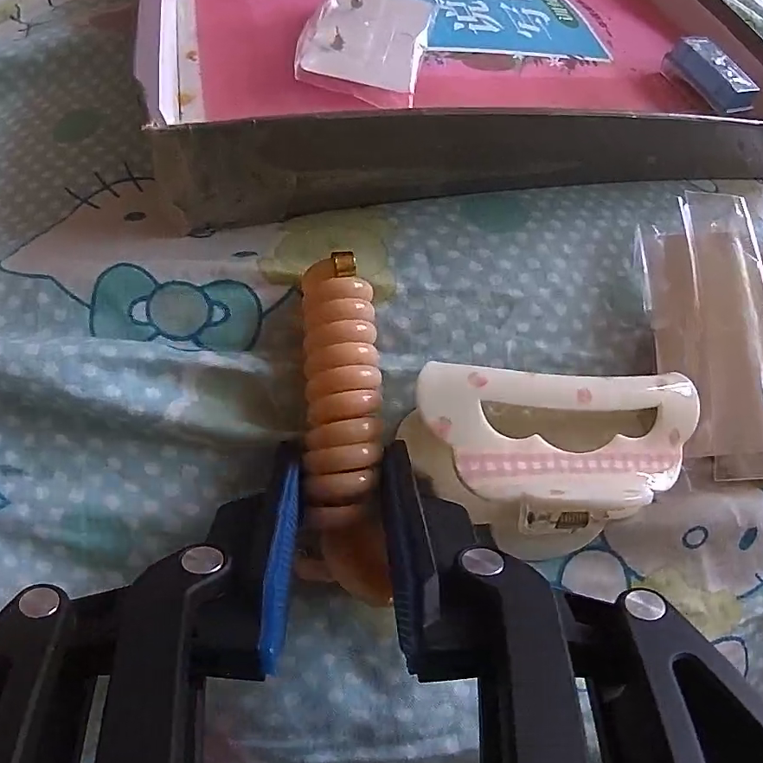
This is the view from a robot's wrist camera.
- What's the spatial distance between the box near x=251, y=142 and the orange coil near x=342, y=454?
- It comes to 7.4 centimetres.
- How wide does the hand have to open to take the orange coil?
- I'd put it at 1.6 centimetres.
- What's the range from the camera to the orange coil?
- Maybe 10.8 centimetres.
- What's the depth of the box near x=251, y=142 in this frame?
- Maybe 12.0 centimetres.
